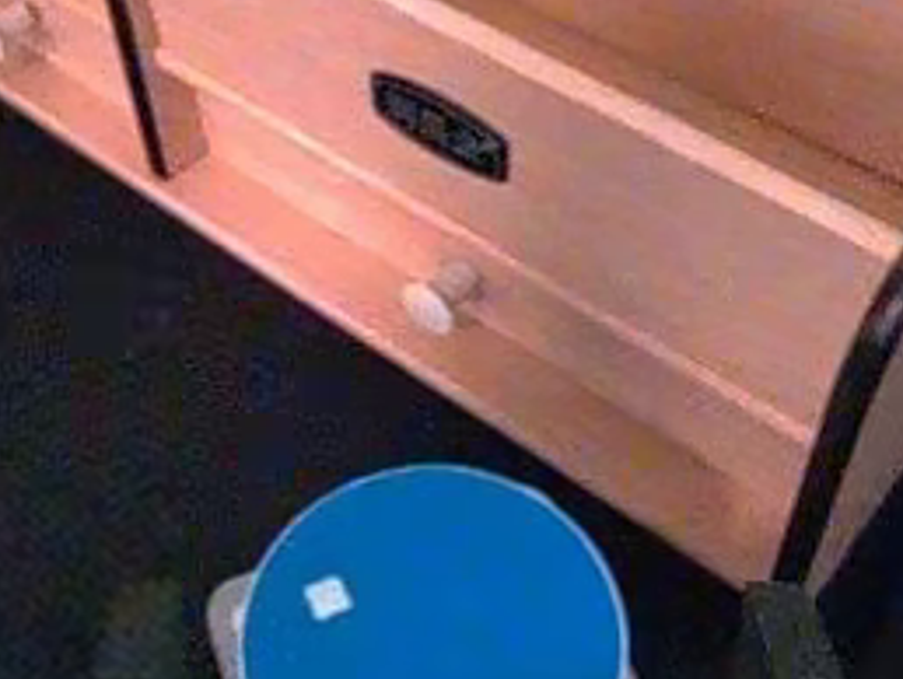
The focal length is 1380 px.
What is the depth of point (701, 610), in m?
0.250
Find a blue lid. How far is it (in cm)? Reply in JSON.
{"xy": [432, 624], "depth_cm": 19.0}
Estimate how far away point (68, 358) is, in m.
0.295
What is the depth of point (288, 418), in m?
0.282
